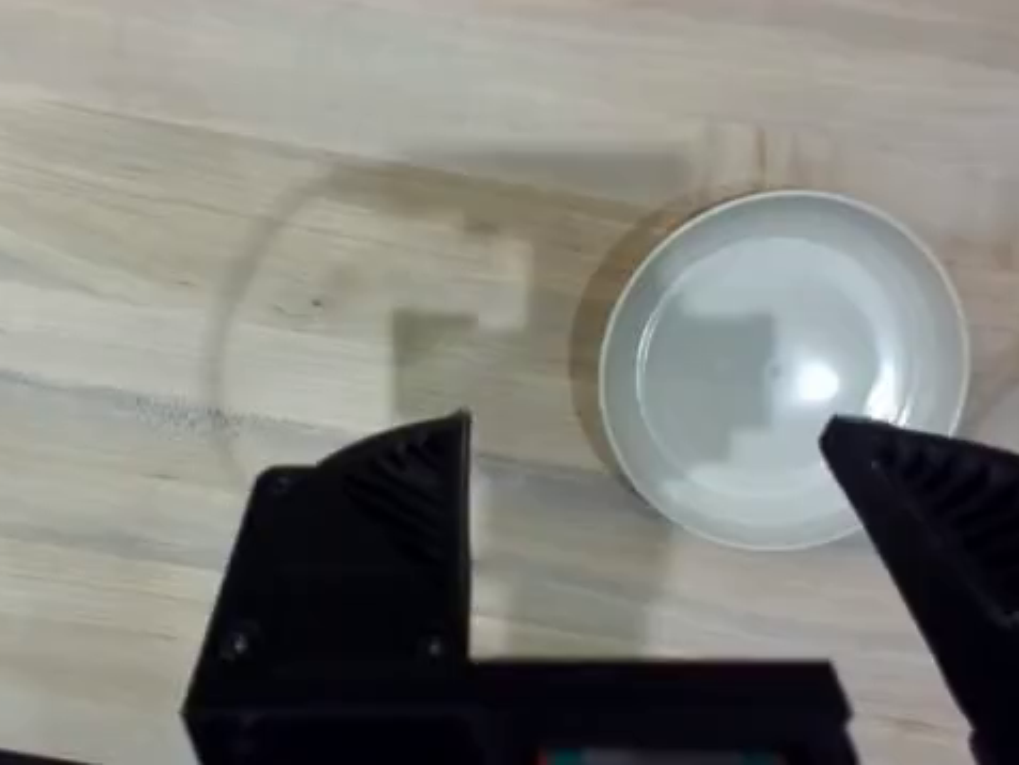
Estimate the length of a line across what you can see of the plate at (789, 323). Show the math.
Actual span ≈ 17.5 cm
Edge pixels: (645, 498), (910, 234)
Span in pixels = √((910 - 645)² + (498 - 234)²) = 374 px
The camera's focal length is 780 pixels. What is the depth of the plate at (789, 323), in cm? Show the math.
Distance = focal length · actual span / span in pixels = 780 · 17.5 / 374 = 36.5 cm
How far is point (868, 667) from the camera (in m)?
0.423
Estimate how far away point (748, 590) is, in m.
0.418
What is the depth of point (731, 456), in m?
0.403
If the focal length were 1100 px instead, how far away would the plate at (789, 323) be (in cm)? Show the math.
Distance = focal length · actual span / span in pixels = 1100 · 17.5 / 374 = 51.5 cm
